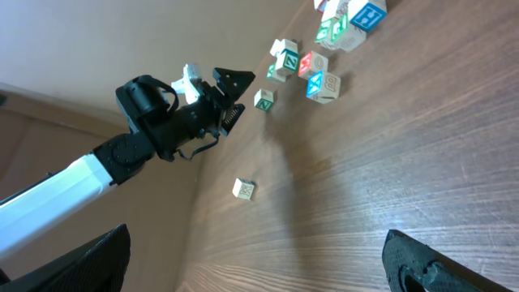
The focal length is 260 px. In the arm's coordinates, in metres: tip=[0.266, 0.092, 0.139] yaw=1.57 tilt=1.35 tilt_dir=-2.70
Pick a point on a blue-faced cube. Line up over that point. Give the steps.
Blue-faced cube: at (323, 88)
Where the gripper would land: (494, 282)
Offset right in the image ≈ -0.070 m
Offset up in the image ≈ 0.226 m
Image right, in the arm's axes = (cos(yaw), sin(yaw)) = (cos(1.57), sin(1.57)) = (0.001, 1.000)
Image up, in the arm's axes = (-sin(yaw), cos(yaw)) = (-1.000, 0.001)
Move = offset right · image right + offset up · image up = -0.070 · (0.001, 1.000) + 0.226 · (-1.000, 0.001) = (-0.226, -0.070) m
Target = tip + move = (0.266, 0.092) + (-0.226, -0.070) = (0.040, 0.022) m
Length of the move = √((-0.226)² + (-0.070)²) = 0.237 m
Already lined up (within 0.02 m)? 0.237 ≥ 0.02, so no
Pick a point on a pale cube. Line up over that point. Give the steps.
Pale cube: at (349, 36)
Where the gripper would land: (494, 282)
Offset right in the image ≈ -0.016 m
Offset up in the image ≈ 0.268 m
Image right, in the arm's axes = (cos(yaw), sin(yaw)) = (cos(1.57), sin(1.57)) = (0.001, 1.000)
Image up, in the arm's axes = (-sin(yaw), cos(yaw)) = (-1.000, 0.001)
Move = offset right · image right + offset up · image up = -0.016 · (0.001, 1.000) + 0.268 · (-1.000, 0.001) = (-0.268, -0.016) m
Target = tip + move = (0.266, 0.092) + (-0.268, -0.016) = (-0.002, 0.076) m
Length of the move = √((-0.268)² + (-0.016)²) = 0.268 m
Already lined up (within 0.02 m)? 0.268 ≥ 0.02, so no
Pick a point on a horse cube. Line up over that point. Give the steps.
Horse cube: at (312, 64)
Where the gripper would land: (494, 282)
Offset right in the image ≈ -0.079 m
Offset up in the image ≈ 0.287 m
Image right, in the arm's axes = (cos(yaw), sin(yaw)) = (cos(1.57), sin(1.57)) = (0.001, 1.000)
Image up, in the arm's axes = (-sin(yaw), cos(yaw)) = (-1.000, 0.001)
Move = offset right · image right + offset up · image up = -0.079 · (0.001, 1.000) + 0.287 · (-1.000, 0.001) = (-0.287, -0.079) m
Target = tip + move = (0.266, 0.092) + (-0.287, -0.079) = (-0.021, 0.013) m
Length of the move = √((-0.287)² + (-0.079)²) = 0.298 m
Already lined up (within 0.02 m)? 0.298 ≥ 0.02, so no
